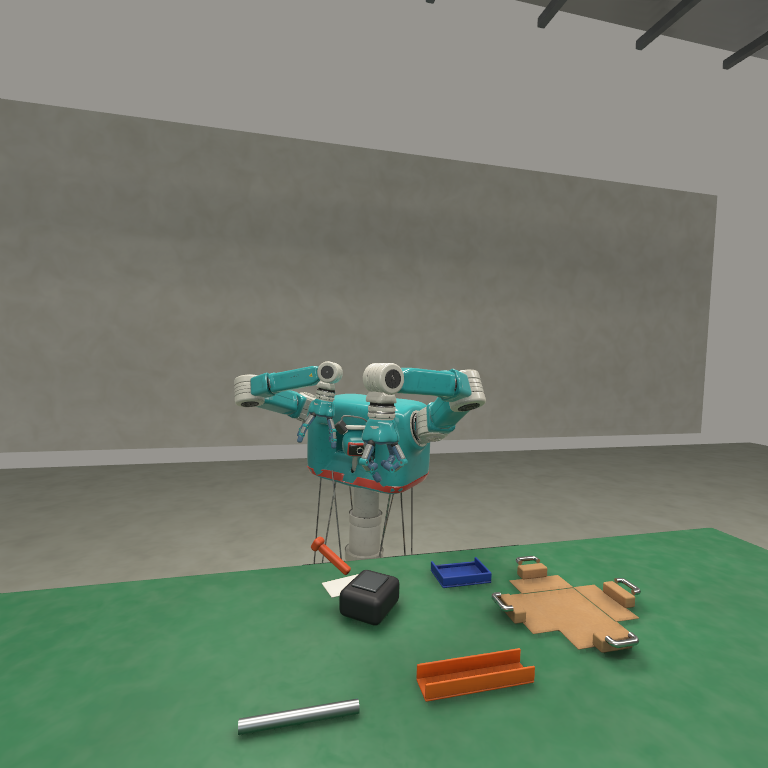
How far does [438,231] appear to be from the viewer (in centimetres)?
704.9

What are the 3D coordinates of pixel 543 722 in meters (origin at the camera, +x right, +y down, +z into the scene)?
(0.247, 0.525, 0.671)

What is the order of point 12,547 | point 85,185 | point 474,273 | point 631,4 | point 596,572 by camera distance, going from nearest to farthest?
point 596,572
point 12,547
point 631,4
point 85,185
point 474,273

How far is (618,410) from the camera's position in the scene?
26.607 feet

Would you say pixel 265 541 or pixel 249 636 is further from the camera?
pixel 265 541

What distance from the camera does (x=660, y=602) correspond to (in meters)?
1.01

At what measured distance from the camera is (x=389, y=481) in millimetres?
1423

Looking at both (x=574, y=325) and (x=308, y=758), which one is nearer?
(x=308, y=758)

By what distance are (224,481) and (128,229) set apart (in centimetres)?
388.6

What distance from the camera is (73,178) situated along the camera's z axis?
228.58 inches

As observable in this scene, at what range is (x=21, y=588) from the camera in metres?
2.55

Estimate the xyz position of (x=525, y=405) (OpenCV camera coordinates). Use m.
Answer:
(2.497, 0.379, 7.643)

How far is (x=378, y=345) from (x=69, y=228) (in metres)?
4.54

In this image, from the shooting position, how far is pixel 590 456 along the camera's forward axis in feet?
20.77

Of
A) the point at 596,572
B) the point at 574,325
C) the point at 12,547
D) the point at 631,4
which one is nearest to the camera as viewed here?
the point at 596,572

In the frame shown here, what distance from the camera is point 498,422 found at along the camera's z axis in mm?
7541

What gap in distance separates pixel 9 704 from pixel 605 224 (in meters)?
9.08

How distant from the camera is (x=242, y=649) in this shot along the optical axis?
0.82m

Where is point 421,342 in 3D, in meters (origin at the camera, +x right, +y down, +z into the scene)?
(0.616, -0.681, 7.111)

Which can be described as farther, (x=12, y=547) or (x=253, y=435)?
(x=253, y=435)

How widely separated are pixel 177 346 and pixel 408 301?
11.652 feet

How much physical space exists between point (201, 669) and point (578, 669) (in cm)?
67.8

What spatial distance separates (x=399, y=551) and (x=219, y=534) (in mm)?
1407
